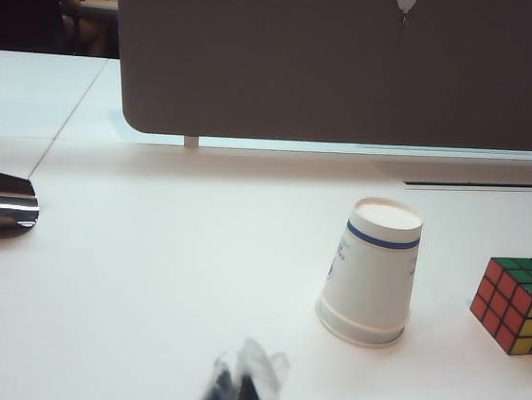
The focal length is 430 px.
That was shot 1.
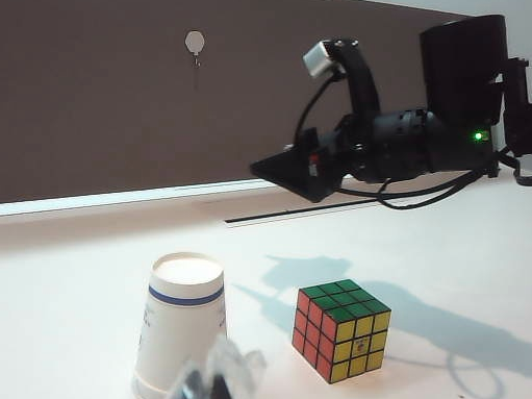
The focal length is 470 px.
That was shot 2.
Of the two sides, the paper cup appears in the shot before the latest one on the right.
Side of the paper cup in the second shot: left.
